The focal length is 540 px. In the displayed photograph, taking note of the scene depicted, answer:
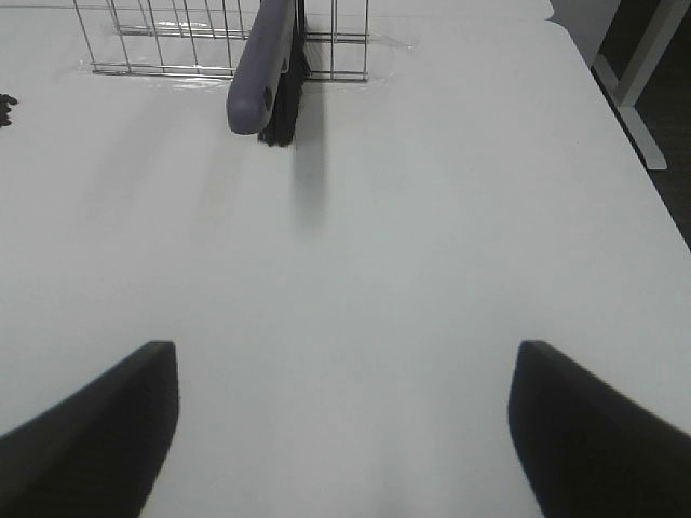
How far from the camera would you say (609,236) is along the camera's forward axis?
45.8 cm

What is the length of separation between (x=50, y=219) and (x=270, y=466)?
0.914ft

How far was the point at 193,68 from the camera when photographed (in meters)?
0.599

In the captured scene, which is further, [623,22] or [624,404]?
[623,22]

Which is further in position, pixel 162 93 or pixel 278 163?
pixel 162 93

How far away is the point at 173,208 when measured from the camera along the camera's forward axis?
462 mm

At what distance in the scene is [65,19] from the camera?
64.8 cm

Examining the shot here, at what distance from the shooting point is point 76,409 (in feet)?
0.283

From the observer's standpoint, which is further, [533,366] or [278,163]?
[278,163]

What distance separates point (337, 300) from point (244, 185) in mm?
149

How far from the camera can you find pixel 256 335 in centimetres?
38.5

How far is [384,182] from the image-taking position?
0.493 m

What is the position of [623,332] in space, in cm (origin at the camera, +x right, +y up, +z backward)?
(20.2, -6.7, -39.6)

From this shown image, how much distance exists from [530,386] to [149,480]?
0.252 ft

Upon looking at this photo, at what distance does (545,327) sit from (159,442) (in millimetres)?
343

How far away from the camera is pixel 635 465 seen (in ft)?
0.249

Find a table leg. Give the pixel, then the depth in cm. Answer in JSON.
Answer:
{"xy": [636, 76], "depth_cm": 141.4}

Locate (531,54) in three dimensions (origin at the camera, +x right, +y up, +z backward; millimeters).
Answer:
(220, 220, -643)
